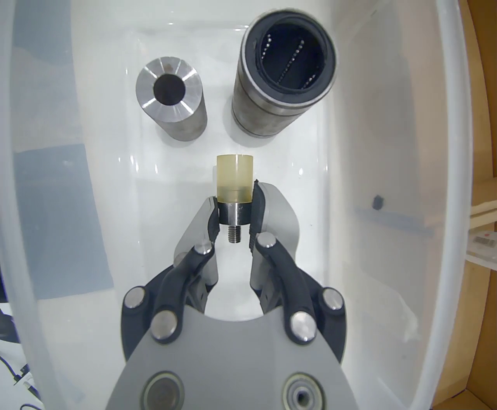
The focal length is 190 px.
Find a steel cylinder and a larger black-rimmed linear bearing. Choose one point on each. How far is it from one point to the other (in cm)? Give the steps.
Steel cylinder: pixel (170, 103), depth ≈ 11.0 cm
Larger black-rimmed linear bearing: pixel (285, 70), depth ≈ 11.9 cm
Offset in the image plane ≈ 7.7 cm
Depth offset = 11.9 - 11.0 = 0.9 cm
Distance = √(offset in the image plane² + depth offset²) = √(7.7² + 0.9²) = 7.8 cm
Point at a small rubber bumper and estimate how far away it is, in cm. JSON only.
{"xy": [235, 178], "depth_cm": 11.6}
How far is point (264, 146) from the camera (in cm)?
16.1
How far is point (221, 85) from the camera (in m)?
0.153
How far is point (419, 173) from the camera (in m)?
0.095
